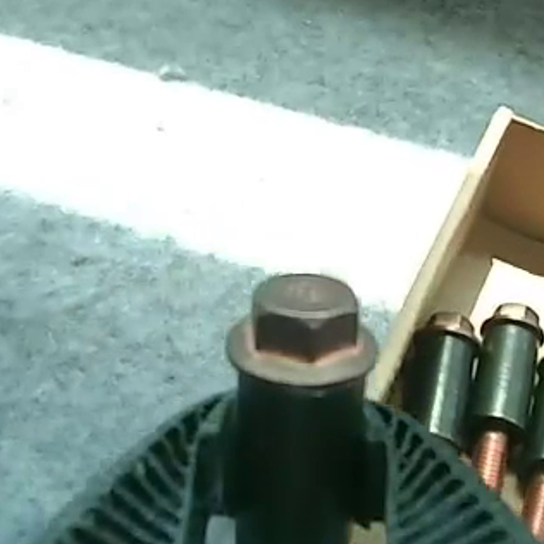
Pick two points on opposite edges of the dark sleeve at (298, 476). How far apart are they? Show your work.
Actual size ≈ 2.1 cm
Opposite edges: (222, 476), (365, 476)
Size in pixels = 365 - 222 = 143 px
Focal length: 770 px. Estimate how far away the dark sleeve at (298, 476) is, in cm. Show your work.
Distance = focal length · actual size / size in pixels = 770 · 2.1 / 143 = 11.3 cm
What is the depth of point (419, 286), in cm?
20.4
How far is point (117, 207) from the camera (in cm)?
27.4
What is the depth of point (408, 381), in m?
0.235
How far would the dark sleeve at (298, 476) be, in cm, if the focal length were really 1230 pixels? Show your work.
Distance = focal length · actual size / size in pixels = 1230 · 2.1 / 143 = 18.1 cm
